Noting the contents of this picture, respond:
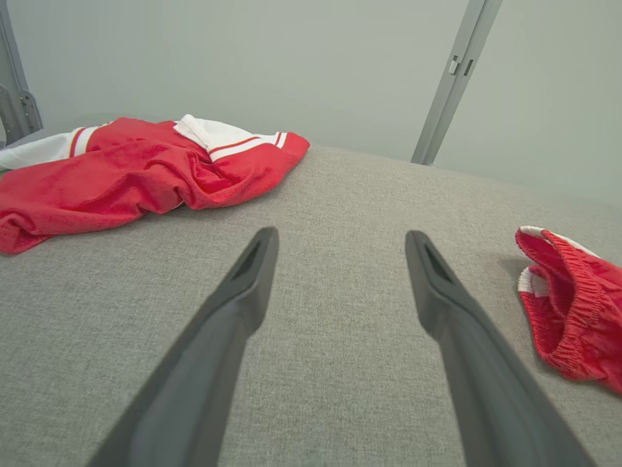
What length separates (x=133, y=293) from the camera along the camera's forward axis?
0.215 m

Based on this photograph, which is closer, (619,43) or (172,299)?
(172,299)

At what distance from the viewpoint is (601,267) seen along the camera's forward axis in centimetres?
22.0

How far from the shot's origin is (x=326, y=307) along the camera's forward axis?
0.228 m

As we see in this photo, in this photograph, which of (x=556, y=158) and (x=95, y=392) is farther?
(x=556, y=158)

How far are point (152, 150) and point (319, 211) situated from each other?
15.6 cm

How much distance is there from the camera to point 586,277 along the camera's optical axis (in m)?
0.209

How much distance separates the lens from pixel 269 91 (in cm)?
69.9

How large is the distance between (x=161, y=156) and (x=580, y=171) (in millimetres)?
977

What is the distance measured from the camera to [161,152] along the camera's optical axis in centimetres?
26.6

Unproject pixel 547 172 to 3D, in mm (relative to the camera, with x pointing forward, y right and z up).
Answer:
(782, 621, 159)

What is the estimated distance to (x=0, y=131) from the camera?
2.275 feet

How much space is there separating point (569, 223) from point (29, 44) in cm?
106.6

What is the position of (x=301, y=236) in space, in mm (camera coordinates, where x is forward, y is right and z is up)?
(278, -8, -2)

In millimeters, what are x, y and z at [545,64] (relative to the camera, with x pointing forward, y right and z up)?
(630, 507, 365)

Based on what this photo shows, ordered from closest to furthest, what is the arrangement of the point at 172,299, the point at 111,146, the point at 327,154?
the point at 172,299 < the point at 111,146 < the point at 327,154

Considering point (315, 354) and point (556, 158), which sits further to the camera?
point (556, 158)

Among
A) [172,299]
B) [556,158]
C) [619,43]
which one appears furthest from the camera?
[556,158]

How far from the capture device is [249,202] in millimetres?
302

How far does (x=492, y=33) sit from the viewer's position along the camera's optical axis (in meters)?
0.606

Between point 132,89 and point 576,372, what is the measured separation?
88.4 cm

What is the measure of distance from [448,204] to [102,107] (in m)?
0.798

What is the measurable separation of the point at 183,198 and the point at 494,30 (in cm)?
70.5
